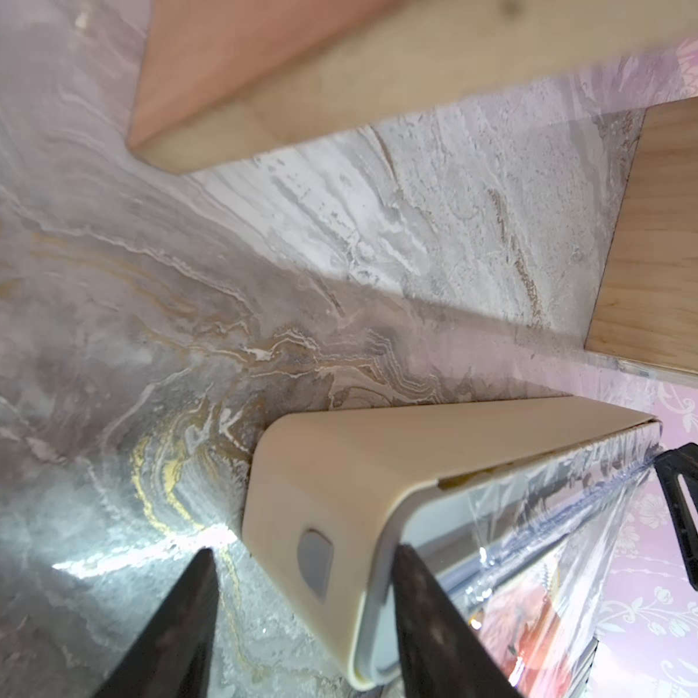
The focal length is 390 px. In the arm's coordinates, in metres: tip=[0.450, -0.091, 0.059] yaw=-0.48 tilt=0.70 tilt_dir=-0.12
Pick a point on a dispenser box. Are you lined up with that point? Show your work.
Dispenser box: at (355, 484)
Where the gripper would land if lowered vertically: (218, 476)
Error right in the image ≈ 0.016 m
Error up in the image ≈ 0.014 m, ignoring height (the point only appears below the landing spot because of the viewpoint)
Image right, in the arm's axes = (cos(yaw), sin(yaw)) = (cos(-0.48), sin(-0.48)) = (0.887, -0.462)
Image up, in the arm's axes = (-sin(yaw), cos(yaw)) = (0.462, 0.887)
Move = error right × image right + error up × image up = 0.016 × (0.887, -0.462) + 0.014 × (0.462, 0.887) = (0.021, 0.005) m
New position = tip + move = (0.450, -0.091) + (0.021, 0.005) = (0.471, -0.086) m
Length of the move = √(0.021² + 0.005²) = 0.022 m
Lined up (within 0.02 m)? 0.022 ≥ 0.02, so no
